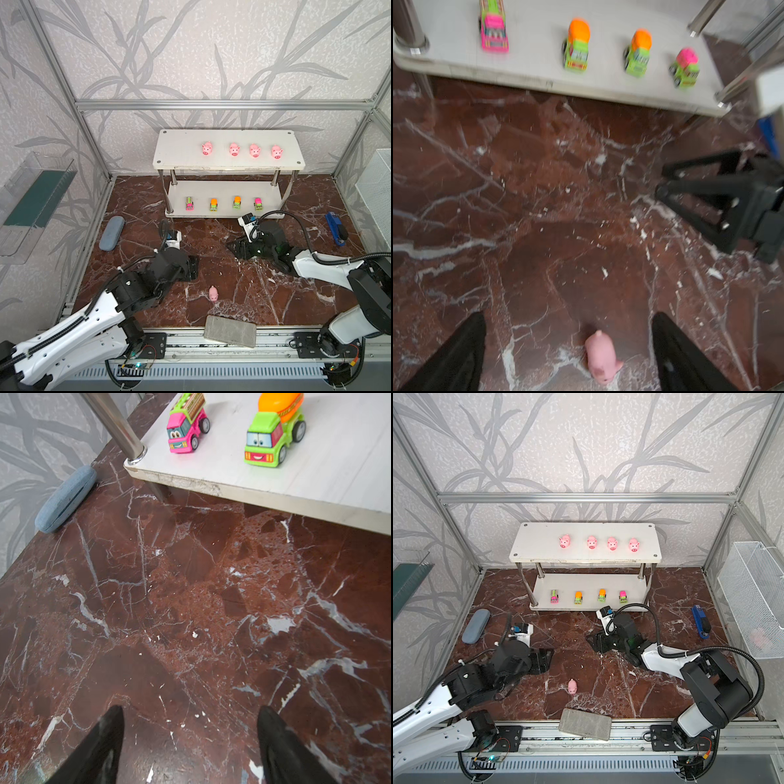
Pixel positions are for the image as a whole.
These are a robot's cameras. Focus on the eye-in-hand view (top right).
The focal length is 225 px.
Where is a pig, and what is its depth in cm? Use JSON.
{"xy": [600, 359], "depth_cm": 23.3}
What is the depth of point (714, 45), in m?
0.60
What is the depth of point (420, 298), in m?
0.22
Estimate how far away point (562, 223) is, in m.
0.29
